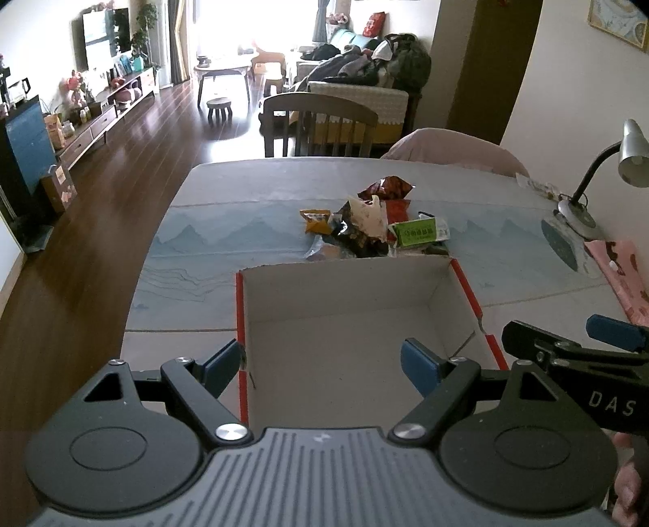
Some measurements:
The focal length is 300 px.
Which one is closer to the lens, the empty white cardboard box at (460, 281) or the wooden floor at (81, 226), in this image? The empty white cardboard box.
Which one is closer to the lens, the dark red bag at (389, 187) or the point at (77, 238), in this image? The dark red bag at (389, 187).
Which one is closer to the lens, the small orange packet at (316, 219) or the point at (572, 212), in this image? The small orange packet at (316, 219).
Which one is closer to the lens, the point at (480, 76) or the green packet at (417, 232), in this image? The green packet at (417, 232).
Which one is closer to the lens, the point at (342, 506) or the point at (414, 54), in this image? The point at (342, 506).
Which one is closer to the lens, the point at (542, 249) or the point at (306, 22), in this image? The point at (542, 249).
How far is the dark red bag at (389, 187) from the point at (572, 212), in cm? About 64.1 centimeters.
